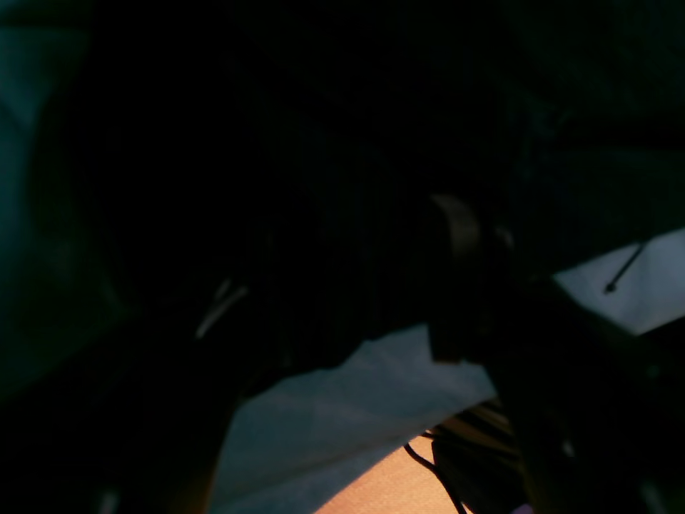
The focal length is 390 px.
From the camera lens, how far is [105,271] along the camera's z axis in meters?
0.140

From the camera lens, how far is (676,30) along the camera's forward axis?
266 millimetres

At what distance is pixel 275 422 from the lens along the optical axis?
0.532 feet

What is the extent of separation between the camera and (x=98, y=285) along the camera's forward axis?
0.139 meters

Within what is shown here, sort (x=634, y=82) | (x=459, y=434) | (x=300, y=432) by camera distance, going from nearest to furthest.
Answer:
(x=300, y=432), (x=634, y=82), (x=459, y=434)

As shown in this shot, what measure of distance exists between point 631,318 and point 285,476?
239 millimetres

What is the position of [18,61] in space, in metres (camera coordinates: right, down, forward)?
(-0.103, -0.062, 0.133)

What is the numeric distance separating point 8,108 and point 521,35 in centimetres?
22.6

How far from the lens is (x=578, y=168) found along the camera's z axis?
0.215m

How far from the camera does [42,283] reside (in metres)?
0.134

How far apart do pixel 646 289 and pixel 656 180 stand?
7.5cm

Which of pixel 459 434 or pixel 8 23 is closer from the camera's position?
pixel 8 23

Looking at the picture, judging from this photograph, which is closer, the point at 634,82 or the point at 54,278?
the point at 54,278

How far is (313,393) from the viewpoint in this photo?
16.9cm

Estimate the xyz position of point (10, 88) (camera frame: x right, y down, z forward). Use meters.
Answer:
(-0.104, -0.053, 0.132)

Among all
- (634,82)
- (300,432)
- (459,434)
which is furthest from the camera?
(459,434)

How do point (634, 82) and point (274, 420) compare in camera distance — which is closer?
point (274, 420)

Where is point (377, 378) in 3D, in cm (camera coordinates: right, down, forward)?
(1.7, 5.7, 18.0)

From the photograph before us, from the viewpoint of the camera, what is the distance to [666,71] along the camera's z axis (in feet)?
0.842

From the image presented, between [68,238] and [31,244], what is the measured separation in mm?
10

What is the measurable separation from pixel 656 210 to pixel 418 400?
20.8 cm

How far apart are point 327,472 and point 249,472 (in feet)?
0.131

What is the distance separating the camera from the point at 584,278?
227mm
